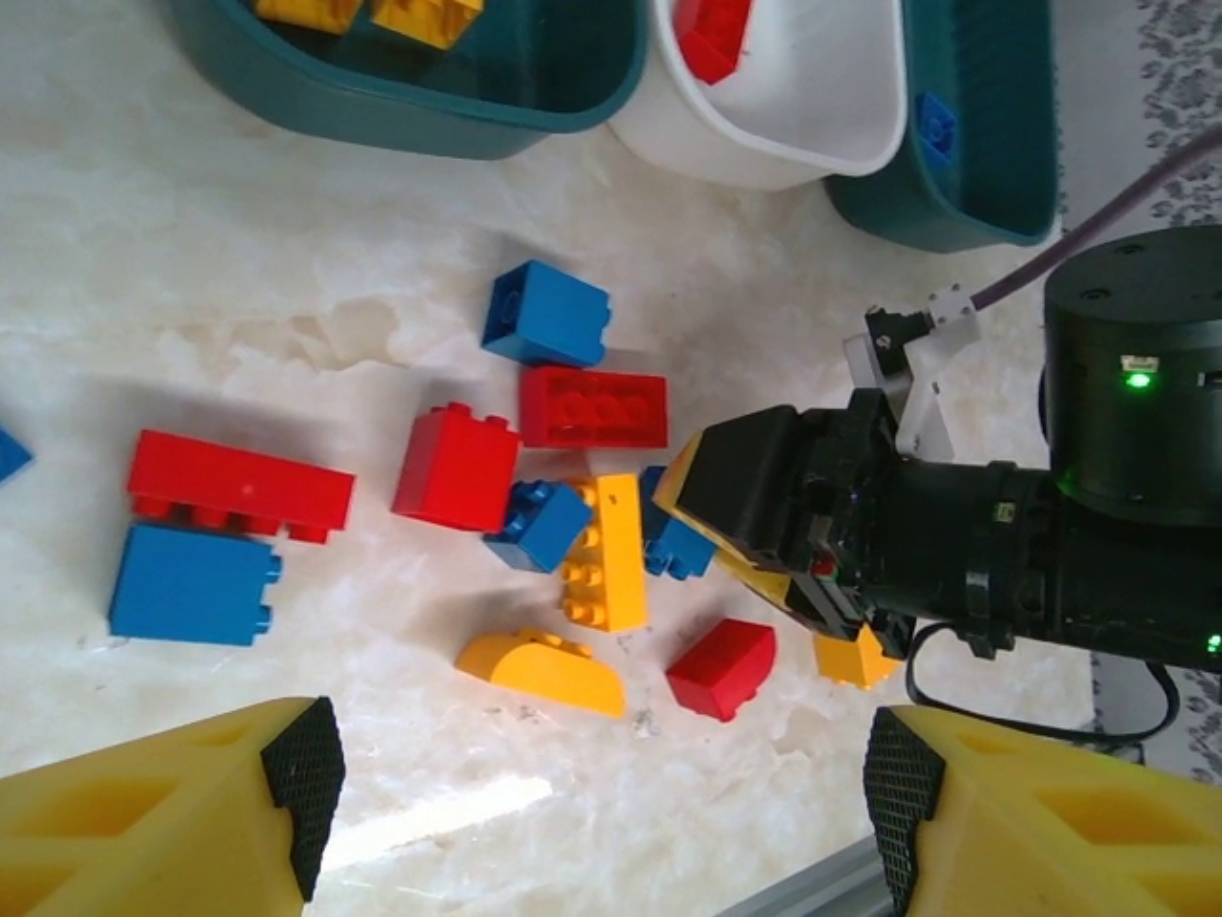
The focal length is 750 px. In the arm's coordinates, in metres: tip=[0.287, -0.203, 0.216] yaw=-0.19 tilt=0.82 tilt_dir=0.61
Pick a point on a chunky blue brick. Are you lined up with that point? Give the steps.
Chunky blue brick: pixel (188, 587)
Going straight down, the gripper lands at: (269, 616)
Error right in the image ≈ -0.024 m
Error up in the image ≈ 0.010 m
Image right, in the arm's axes = (cos(yaw), sin(yaw)) = (cos(-0.19), sin(-0.19)) = (0.982, -0.189)
Image up, in the arm's axes = (-sin(yaw), cos(yaw)) = (0.189, 0.982)
Move = error right · image right + error up · image up = -0.024 · (0.982, -0.189) + 0.010 · (0.189, 0.982) = (-0.022, 0.014) m
Target = tip + move = (0.287, -0.203) + (-0.022, 0.014) = (0.265, -0.189) m
Length of the move = √((-0.022)² + 0.014²) = 0.026 m
Lined up (within 0.02 m)? 0.026 ≥ 0.02, so no
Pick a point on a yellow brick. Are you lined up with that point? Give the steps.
Yellow brick: pixel (604, 568)
Going straight down, the gripper lands at: (269, 616)
Error right in the image ≈ 0.125 m
Error up in the image ≈ 0.013 m
Image right, in the arm's axes = (cos(yaw), sin(yaw)) = (cos(-0.19), sin(-0.19)) = (0.982, -0.189)
Image up, in the arm's axes = (-sin(yaw), cos(yaw)) = (0.189, 0.982)
Move = error right · image right + error up · image up = 0.125 · (0.982, -0.189) + 0.013 · (0.189, 0.982) = (0.125, -0.011) m
Target = tip + move = (0.287, -0.203) + (0.125, -0.011) = (0.412, -0.214) m
Length of the move = √(0.125² + (-0.011)²) = 0.125 m
Lined up (within 0.02 m)? 0.125 ≥ 0.02, so no
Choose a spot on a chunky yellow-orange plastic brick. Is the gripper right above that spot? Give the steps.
Chunky yellow-orange plastic brick: pixel (537, 663)
Going straight down, the gripper lands at: (269, 616)
Error right in the image ≈ 0.095 m
Error up in the image ≈ -0.022 m
Image right, in the arm's axes = (cos(yaw), sin(yaw)) = (cos(-0.19), sin(-0.19)) = (0.982, -0.189)
Image up, in the arm's axes = (-sin(yaw), cos(yaw)) = (0.189, 0.982)
Move = error right · image right + error up · image up = 0.095 · (0.982, -0.189) + (-0.022) · (0.189, 0.982) = (0.089, -0.040) m
Target = tip + move = (0.287, -0.203) + (0.089, -0.040) = (0.376, -0.243) m
Length of the move = √(0.089² + (-0.040)²) = 0.098 m
Lined up (within 0.02 m)? 0.098 ≥ 0.02, so no
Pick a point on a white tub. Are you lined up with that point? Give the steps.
White tub: pixel (812, 106)
Going straight down, the gripper lands at: (269, 616)
Error right in the image ≈ 0.269 m
Error up in the image ≈ 0.264 m
Image right, in the arm's axes = (cos(yaw), sin(yaw)) = (cos(-0.19), sin(-0.19)) = (0.982, -0.189)
Image up, in the arm's axes = (-sin(yaw), cos(yaw)) = (0.189, 0.982)
Move = error right · image right + error up · image up = 0.269 · (0.982, -0.189) + 0.264 · (0.189, 0.982) = (0.314, 0.208) m
Target = tip + move = (0.287, -0.203) + (0.314, 0.208) = (0.601, 0.005) m
Length of the move = √(0.314² + 0.208²) = 0.377 m
Lined up (within 0.02 m)? 0.377 ≥ 0.02, so no
